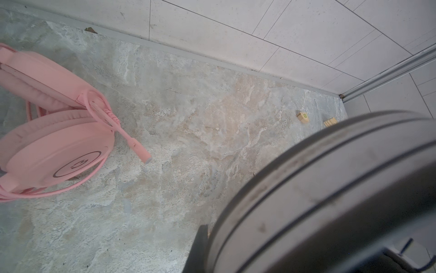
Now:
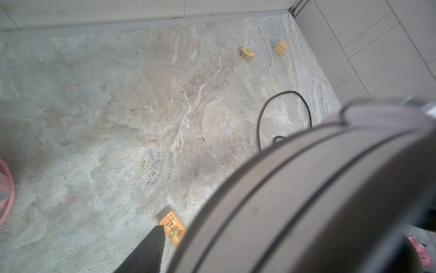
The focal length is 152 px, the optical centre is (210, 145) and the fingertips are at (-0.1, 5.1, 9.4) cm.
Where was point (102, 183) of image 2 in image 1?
[168, 177]
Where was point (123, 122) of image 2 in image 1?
[197, 134]
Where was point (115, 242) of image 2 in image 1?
[160, 238]
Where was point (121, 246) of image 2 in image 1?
[163, 244]
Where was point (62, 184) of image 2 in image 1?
[139, 165]
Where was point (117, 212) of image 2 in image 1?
[170, 210]
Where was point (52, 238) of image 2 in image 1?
[115, 209]
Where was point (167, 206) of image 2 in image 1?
[210, 224]
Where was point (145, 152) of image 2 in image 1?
[207, 165]
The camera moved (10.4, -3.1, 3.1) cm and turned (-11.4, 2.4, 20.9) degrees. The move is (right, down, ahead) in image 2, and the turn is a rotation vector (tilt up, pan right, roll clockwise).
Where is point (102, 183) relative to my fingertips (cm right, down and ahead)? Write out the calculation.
In image 1: (168, 177)
Lens distortion: small
Without the rotation = (168, 177) rotated by (11.4, -2.4, -20.9) degrees = (171, 161)
Disparity in x = 171 − 102 = 69 px
Pixels from centre = 171 − 210 = -39 px
Depth = (focal length × move right − pixels from centre × move ahead) ÷ disparity = (152 × 10.4 − (-39) × 3.1) ÷ 69 = (1580.8 − (-120.9)) ÷ 69 = 1701.7 ÷ 69 = 24.7 cm
Right of the camera ≈ -17.5 cm
Down from the camera ≈ 5.6 cm
From the fingertips = (right, down, depth) − fingertips = (-17.5, 5.6, 24.7) − (-0.1, 5.1, 9.4) = (-17.4, 0.5, 15.3) cm
Would closing now pinch that exact spot? no
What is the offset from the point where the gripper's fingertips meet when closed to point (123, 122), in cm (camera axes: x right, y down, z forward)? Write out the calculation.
In image 1: (197, 134)
Lens distortion: small
Without the rotation = (197, 134) rotated by (11.4, -2.4, -20.9) degrees = (181, 110)
Disparity in x = 181 − 123 = 58 px
Pixels from centre = 181 − 210 = -29 px
Depth = (focal length × move right − pixels from centre × move ahead) ÷ disparity = (152 × 10.4 − (-29) × 3.1) ÷ 58 = (1580.8 − (-89.9)) ÷ 58 = 1670.7 ÷ 58 = 28.8 cm
Right of the camera ≈ -16.5 cm
Down from the camera ≈ -4.0 cm
From the fingertips = (right, down, depth) − fingertips = (-16.5, -4.0, 28.8) − (-0.1, 5.1, 9.4) = (-16.4, -9.1, 19.4) cm
Would closing now pinch that exact spot? no
